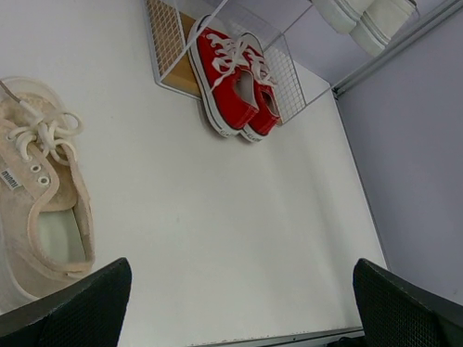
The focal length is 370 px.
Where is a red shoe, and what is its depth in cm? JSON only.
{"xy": [218, 62], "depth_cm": 61.0}
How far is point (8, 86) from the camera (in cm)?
35.2
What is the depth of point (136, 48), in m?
0.578
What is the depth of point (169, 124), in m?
0.563
